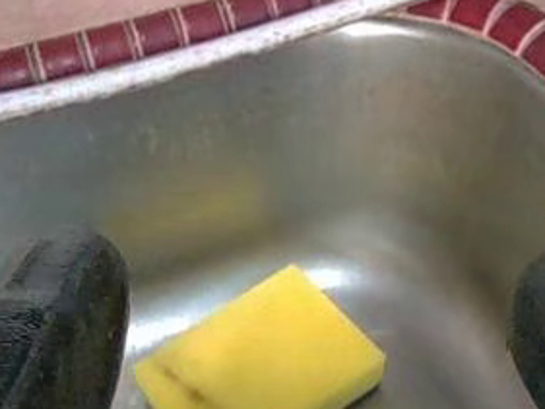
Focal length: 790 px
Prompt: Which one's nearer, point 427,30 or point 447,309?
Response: Point 427,30.

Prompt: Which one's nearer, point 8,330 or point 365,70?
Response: Point 8,330.

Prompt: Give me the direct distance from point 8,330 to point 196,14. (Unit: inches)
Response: 10.2 in.

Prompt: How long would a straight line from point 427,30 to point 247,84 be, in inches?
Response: 3.0 in.

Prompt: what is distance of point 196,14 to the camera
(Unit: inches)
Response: 12.5 in.

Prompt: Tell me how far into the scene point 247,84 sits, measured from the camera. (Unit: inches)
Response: 12.6 in.

